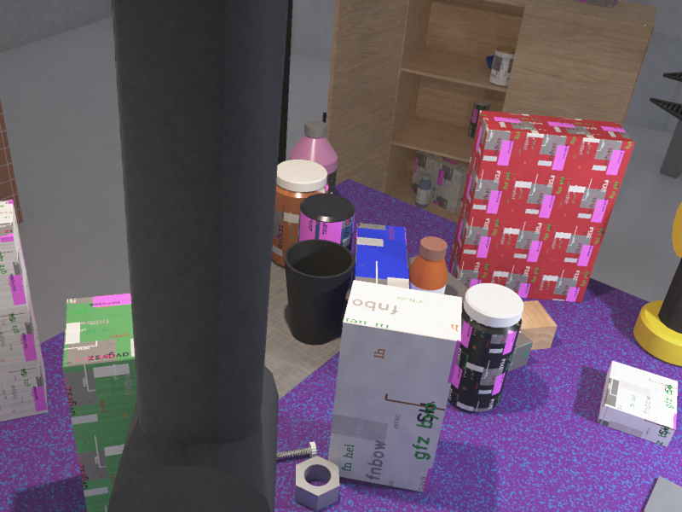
**i need the depth for the cup at (314,293)
Give it in mm. Roughly is fine.**
754 mm

**Give the depth of the nut at (314,492) relative to the camera. Give it in mm. Roughly is fine.**
610 mm

**From where this photo was taken, how far away is the box at (393,383) (mm)? Roughly is fine.**
581 mm

**Figure out whether the spot at pixel (465,40) or the bolt at (299,451) is nearer the camera.**
The bolt at (299,451)

